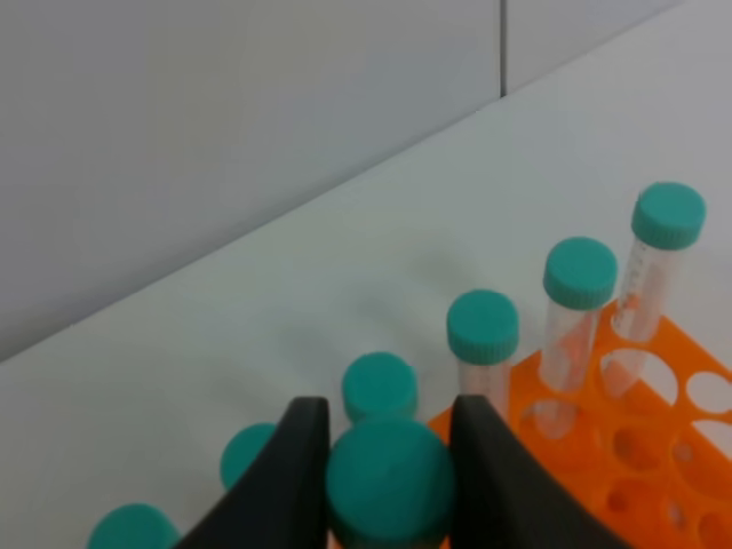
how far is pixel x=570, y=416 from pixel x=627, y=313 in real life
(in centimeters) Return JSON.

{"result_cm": 4.2}

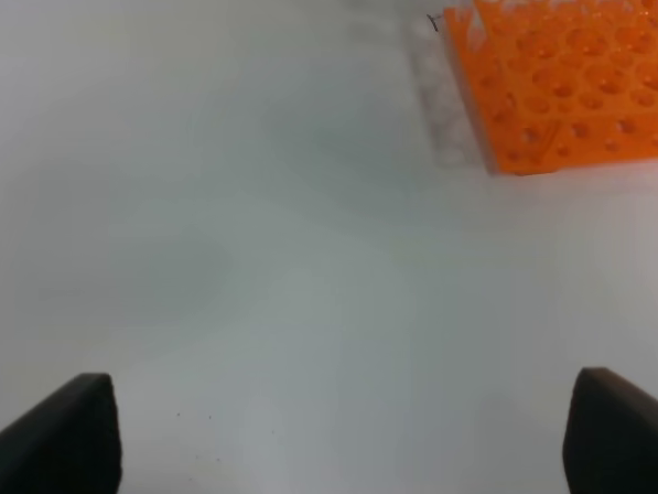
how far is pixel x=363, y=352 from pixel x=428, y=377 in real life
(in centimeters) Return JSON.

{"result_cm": 4.4}

